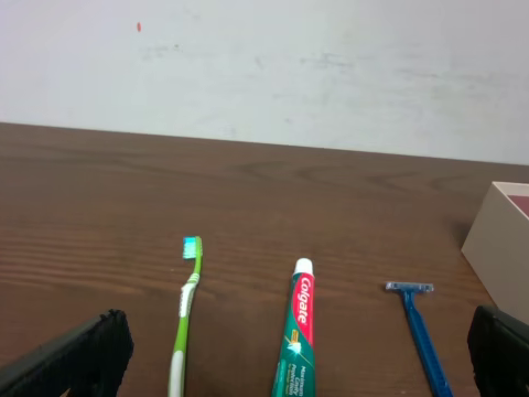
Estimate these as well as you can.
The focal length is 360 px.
<question>I'm the arm. In my wrist camera, how far is the toothpaste tube at [294, 379] above or below where I'm pointing?
(1) up 14.8 centimetres
(2) down 14.8 centimetres</question>
<answer>2</answer>
<question>How far would the fingers have to move in a straight line to touch the blue razor at [407, 288]?
(1) 16.1 centimetres
(2) 27.5 centimetres</question>
<answer>2</answer>
<question>How should I move, left or right, to get my gripper in line with the green toothbrush at [192, 242]?
(1) left
(2) right</question>
<answer>1</answer>
<question>How far ahead of the fingertips, along the gripper's axis, is the green toothbrush at [192, 242]?
(1) 24.5 centimetres
(2) 42.3 centimetres</question>
<answer>1</answer>
<question>How far in the gripper's pointing direction does the toothpaste tube at [294, 379] lie beyond the fingertips?
(1) 17.8 centimetres
(2) 5.1 centimetres
(3) 9.5 centimetres
(4) 33.4 centimetres</question>
<answer>3</answer>
